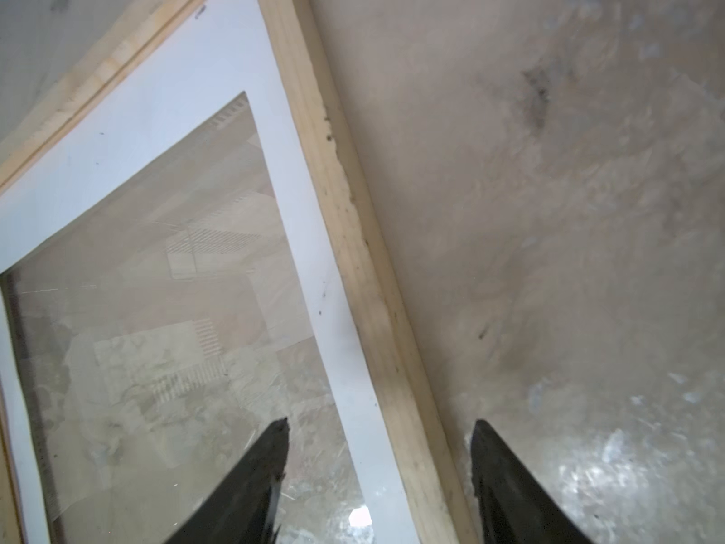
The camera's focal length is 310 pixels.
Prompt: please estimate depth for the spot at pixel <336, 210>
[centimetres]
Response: 12.2cm

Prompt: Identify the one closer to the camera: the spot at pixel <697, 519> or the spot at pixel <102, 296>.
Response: the spot at pixel <697, 519>

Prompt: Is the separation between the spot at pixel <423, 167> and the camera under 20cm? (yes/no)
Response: yes

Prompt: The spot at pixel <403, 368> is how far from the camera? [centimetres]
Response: 11.4cm

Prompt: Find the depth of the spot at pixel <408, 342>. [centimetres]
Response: 12.1cm

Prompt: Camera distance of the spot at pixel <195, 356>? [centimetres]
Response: 17.7cm

